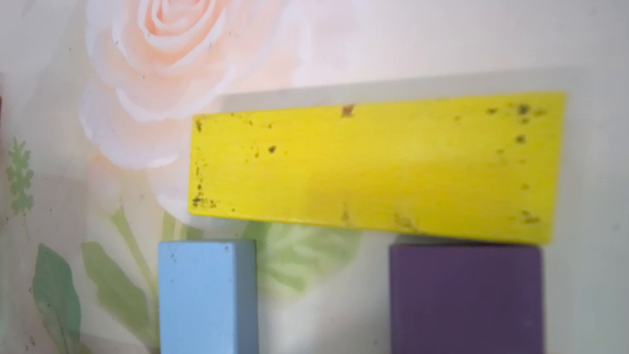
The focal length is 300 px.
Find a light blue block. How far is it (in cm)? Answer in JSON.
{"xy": [206, 342], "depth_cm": 9.1}
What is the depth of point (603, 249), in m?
0.068
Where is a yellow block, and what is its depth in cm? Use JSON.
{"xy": [374, 165], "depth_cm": 7.2}
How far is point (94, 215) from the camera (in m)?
0.130
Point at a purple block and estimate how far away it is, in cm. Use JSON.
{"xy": [464, 351], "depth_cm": 6.6}
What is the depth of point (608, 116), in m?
0.067
